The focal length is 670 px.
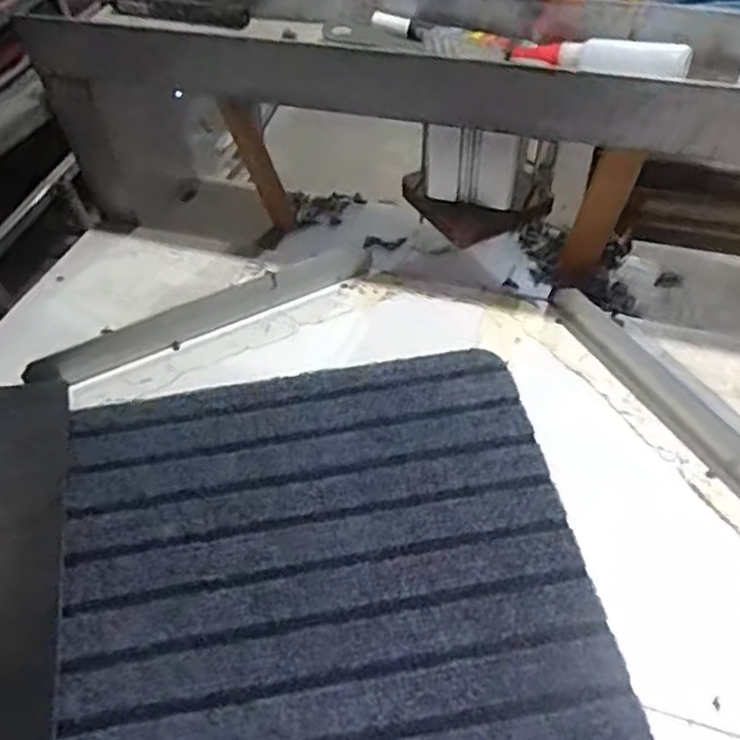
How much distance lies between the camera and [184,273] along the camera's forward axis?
65.6 centimetres

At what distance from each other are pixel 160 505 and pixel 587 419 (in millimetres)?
325

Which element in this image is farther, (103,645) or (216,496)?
(216,496)

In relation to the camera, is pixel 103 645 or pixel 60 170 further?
pixel 60 170

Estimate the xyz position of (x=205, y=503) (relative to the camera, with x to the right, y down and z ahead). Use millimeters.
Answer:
(-117, 95, 475)

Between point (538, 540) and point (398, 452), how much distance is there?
116 mm

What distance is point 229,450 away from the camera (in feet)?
1.65

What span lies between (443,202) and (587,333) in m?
0.17

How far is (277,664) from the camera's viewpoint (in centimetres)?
40.1

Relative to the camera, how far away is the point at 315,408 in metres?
0.53

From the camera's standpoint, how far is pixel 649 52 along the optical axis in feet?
1.58

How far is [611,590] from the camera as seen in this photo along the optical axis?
0.42 meters

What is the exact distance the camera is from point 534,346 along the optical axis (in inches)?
22.26

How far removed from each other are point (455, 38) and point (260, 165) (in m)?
0.22

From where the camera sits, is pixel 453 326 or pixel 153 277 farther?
pixel 153 277

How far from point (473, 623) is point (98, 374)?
35.9cm

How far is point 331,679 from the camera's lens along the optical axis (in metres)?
0.39

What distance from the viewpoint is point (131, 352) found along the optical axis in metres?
0.57

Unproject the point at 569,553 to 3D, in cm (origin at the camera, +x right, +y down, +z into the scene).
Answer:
(13.1, 12.0, 43.9)

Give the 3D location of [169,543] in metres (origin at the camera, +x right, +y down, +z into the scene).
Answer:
(-0.137, 0.118, 0.455)

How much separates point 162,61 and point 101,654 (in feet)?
1.80

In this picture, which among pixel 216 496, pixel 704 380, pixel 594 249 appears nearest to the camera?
pixel 216 496

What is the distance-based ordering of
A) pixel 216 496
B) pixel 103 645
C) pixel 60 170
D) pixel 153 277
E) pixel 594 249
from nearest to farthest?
pixel 103 645 → pixel 216 496 → pixel 594 249 → pixel 153 277 → pixel 60 170
